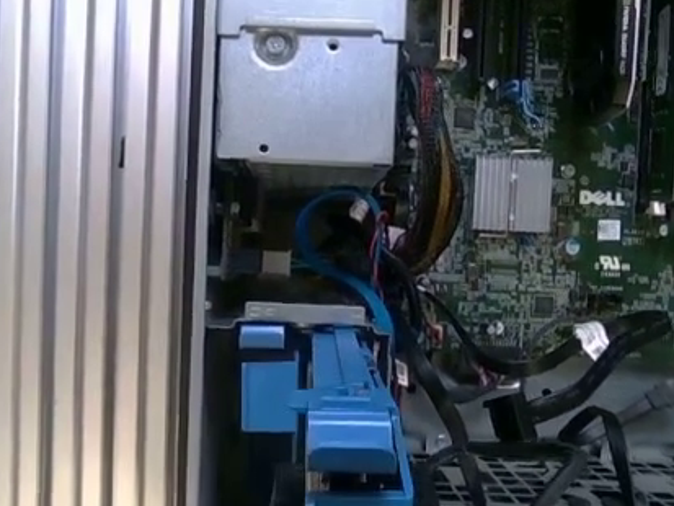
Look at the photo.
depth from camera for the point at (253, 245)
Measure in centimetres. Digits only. 28.5
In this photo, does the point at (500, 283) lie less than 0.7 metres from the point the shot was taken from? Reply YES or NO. YES
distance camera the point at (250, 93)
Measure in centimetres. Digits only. 22.9
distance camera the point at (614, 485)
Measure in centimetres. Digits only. 33.9
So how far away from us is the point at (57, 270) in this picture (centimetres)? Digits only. 38.9
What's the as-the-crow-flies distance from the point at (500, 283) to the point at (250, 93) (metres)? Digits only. 0.209
